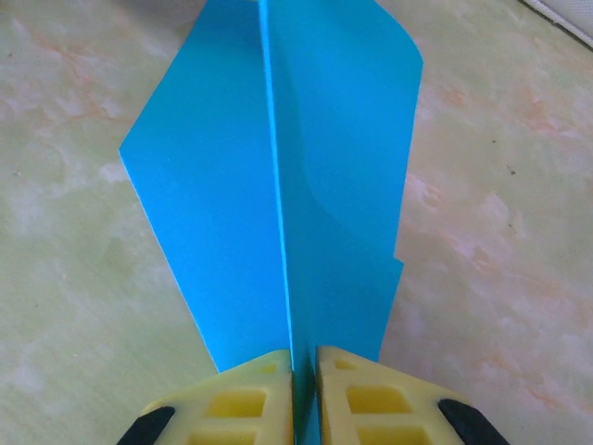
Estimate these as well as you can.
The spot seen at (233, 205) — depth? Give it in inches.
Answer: 4.7in.
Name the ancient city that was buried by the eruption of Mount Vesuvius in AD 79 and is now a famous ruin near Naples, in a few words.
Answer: Pompeii
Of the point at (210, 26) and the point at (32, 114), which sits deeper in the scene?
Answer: The point at (210, 26).
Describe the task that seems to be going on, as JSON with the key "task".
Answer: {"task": "holding or folding a blue sheet"}
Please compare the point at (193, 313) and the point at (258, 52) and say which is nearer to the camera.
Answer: The point at (193, 313).
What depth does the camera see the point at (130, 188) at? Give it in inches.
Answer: 4.5in.
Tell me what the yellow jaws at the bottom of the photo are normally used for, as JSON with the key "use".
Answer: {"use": "gripping and holding objects"}
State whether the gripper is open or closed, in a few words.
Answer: Closed or nearly closed
